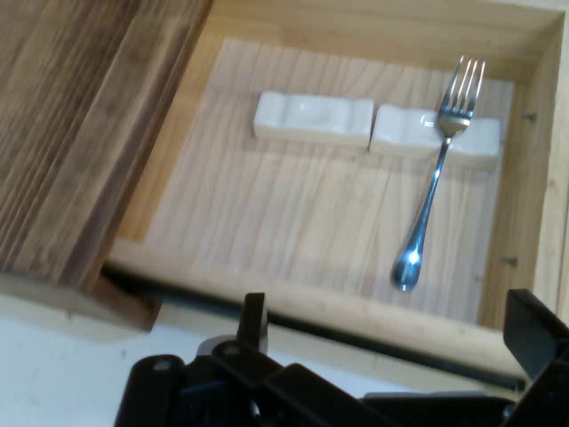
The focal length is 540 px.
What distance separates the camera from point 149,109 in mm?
388

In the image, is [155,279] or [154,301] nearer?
[155,279]

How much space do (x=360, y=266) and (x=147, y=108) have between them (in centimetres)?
20.7

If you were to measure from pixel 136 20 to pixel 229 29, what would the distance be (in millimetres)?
136

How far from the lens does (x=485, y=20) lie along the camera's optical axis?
17.45 inches

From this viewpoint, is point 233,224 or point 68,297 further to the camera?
point 233,224

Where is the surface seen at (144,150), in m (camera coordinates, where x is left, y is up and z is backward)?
(0.099, 0.044, -0.381)

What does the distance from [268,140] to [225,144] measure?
4.0cm

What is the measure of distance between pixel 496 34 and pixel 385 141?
0.414 ft

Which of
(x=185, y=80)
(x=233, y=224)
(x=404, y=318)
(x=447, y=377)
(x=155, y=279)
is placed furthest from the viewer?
(x=185, y=80)

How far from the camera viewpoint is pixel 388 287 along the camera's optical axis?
43.2 centimetres

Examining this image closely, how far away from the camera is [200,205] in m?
0.476

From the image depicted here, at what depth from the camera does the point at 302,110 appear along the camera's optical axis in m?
0.484

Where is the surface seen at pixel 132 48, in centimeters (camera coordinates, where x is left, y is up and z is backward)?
(11.5, 12.5, -41.1)

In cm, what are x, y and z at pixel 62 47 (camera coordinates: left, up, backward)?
(17.1, 12.8, -41.9)

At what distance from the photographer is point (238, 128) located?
1.658ft

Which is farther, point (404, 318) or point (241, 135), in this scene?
point (241, 135)

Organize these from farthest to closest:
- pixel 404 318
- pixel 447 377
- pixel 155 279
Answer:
pixel 447 377 → pixel 155 279 → pixel 404 318

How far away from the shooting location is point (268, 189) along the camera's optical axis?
0.477 metres

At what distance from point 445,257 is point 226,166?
0.678 ft

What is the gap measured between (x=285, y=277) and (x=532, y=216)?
190 mm

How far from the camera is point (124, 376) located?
0.443 meters

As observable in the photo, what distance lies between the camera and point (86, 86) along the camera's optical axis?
0.400m
